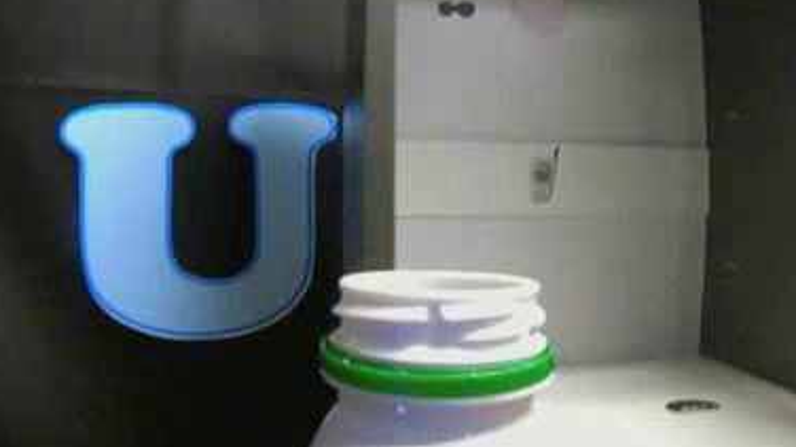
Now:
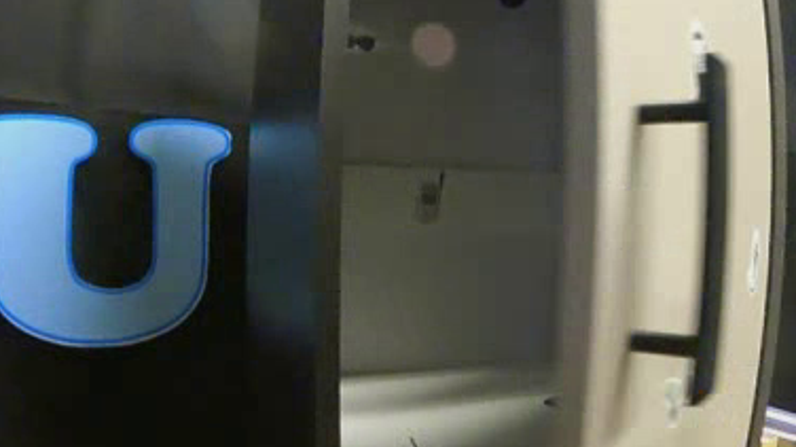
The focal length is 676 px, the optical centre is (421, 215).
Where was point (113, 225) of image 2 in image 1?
[213, 213]
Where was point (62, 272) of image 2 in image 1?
[162, 262]
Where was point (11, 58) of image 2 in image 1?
[104, 49]
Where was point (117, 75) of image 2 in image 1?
[214, 61]
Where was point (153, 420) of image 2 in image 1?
[257, 415]
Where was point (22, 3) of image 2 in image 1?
out of view
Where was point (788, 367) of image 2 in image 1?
out of view
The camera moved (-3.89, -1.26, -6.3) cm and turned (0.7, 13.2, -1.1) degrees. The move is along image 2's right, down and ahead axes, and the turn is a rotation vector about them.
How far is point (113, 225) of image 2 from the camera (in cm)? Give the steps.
Same point in image 1: (213, 213)
Lens distortion: too large to triangulate
Depth: about 74.7 cm
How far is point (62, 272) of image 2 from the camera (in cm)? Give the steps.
Same point in image 1: (162, 262)
Lens distortion: too large to triangulate
Depth: about 71.9 cm
